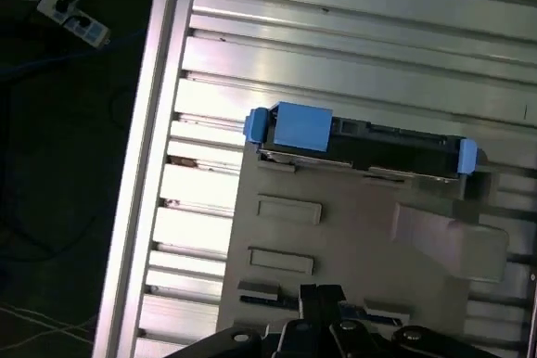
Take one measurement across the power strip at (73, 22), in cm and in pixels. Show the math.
True size: about 7.4 cm
Endpoints: (68, 31), (81, 10)
Size in pixels = sqrt((81 - 68)^2 + (31 - 10)^2) = 25 px
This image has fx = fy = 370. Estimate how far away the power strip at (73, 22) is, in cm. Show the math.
Depth = focal length * true size / size in pixels = 370 * 7.4 / 25 = 109.5 cm
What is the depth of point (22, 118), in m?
1.122
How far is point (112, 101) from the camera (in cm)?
113.3
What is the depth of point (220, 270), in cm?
33.3
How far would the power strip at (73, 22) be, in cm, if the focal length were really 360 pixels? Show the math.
Depth = focal length * true size / size in pixels = 360 * 7.4 / 25 = 106.6 cm
